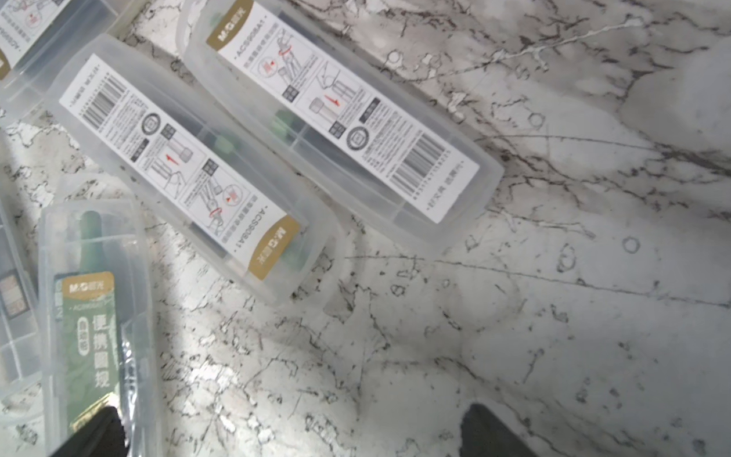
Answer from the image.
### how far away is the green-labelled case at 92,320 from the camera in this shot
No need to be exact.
about 14cm

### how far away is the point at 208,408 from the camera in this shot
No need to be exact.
about 15cm

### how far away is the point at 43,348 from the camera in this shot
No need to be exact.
about 14cm

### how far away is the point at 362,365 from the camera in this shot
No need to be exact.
about 16cm

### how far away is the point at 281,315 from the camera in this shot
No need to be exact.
about 16cm

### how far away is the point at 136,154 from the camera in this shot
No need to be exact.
about 14cm

